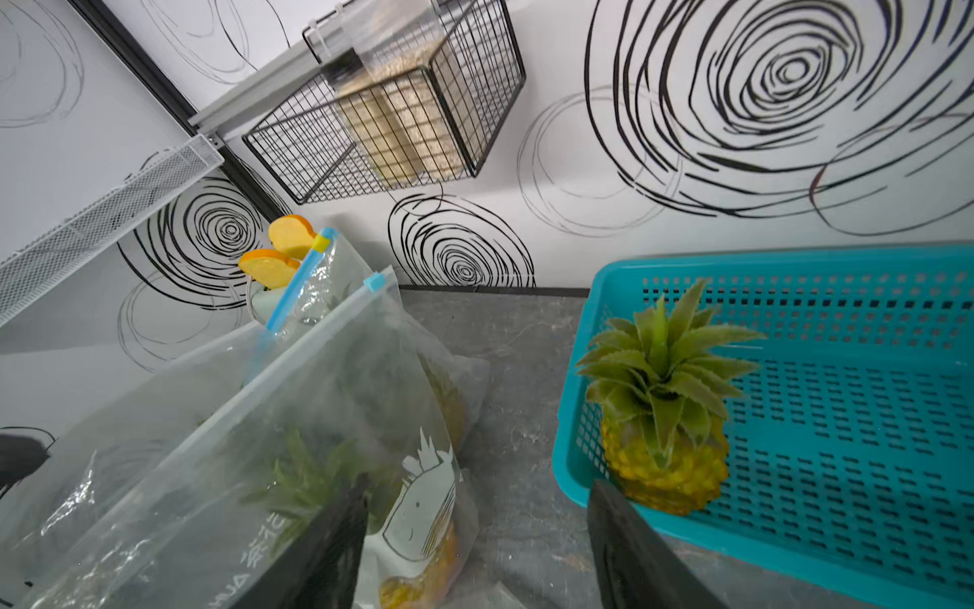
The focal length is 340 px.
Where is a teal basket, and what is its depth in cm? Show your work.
Position in the image: (843, 504)
Edge pixels: (763, 253), (763, 567)
Apparent size = 567 - 253 = 314 px
Physical size ≈ 26.2 cm
Depth = focal length · physical size / apparent size = 340 · 26.2 / 314 = 28.4 cm
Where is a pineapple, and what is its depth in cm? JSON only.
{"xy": [661, 387], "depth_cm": 21.9}
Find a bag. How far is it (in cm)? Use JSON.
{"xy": [336, 415], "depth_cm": 24.3}
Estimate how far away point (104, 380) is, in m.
0.592
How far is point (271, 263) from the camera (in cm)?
57.0
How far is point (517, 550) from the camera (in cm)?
35.6
